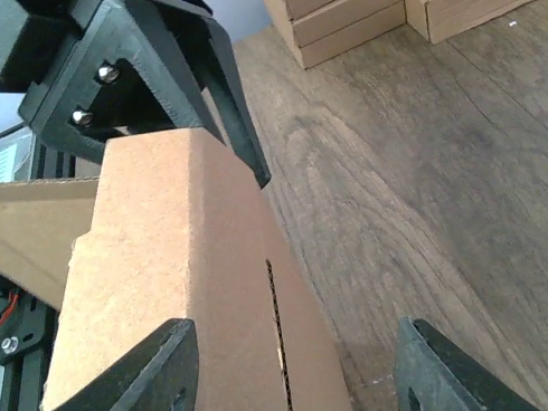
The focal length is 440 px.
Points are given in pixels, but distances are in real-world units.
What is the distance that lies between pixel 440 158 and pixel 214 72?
267 mm

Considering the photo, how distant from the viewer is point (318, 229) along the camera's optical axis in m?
0.390

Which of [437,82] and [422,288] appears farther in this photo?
[437,82]

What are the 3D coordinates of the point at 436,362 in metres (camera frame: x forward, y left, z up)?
(0.074, -0.028, -0.027)

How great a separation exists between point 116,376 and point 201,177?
0.218ft

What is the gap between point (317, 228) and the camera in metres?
0.391

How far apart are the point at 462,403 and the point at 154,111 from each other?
0.173 metres

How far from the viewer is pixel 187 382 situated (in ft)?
0.299

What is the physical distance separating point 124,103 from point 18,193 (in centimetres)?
7.5

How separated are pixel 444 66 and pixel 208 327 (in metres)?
0.436

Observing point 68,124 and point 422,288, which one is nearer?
point 68,124

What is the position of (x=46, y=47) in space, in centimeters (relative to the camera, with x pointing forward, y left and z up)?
(15.7, 8.2, 5.7)

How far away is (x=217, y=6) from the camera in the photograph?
63.6 centimetres

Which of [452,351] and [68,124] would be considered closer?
[452,351]

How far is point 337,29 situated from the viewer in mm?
491

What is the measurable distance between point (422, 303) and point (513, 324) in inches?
2.42

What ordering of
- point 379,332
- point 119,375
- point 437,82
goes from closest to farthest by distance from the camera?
point 119,375 → point 379,332 → point 437,82

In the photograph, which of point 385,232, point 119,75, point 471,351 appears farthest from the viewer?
point 385,232

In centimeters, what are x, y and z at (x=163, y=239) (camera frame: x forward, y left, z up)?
(11.2, 2.8, -0.9)

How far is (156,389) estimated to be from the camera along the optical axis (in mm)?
76

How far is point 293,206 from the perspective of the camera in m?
0.414

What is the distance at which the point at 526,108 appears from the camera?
386 mm

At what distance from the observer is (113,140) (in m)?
0.138
